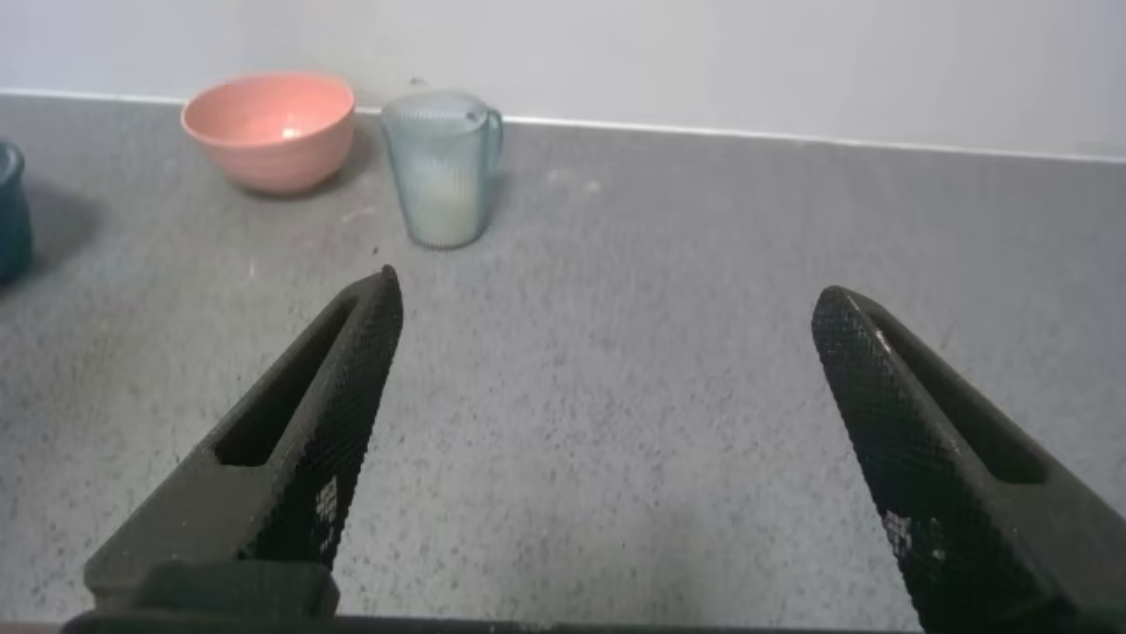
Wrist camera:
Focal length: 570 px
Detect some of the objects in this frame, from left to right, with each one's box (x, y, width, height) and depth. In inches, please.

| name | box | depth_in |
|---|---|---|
| pink bowl | [181, 72, 174, 122] | 22.5 |
| clear glass mug | [380, 92, 123, 156] | 16.7 |

